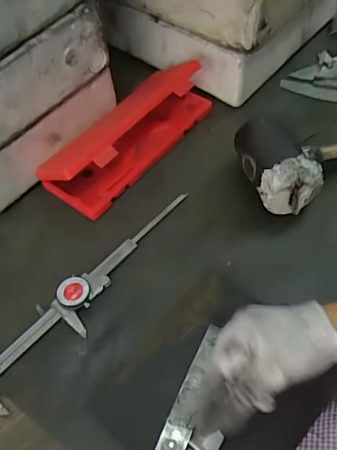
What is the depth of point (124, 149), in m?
0.541
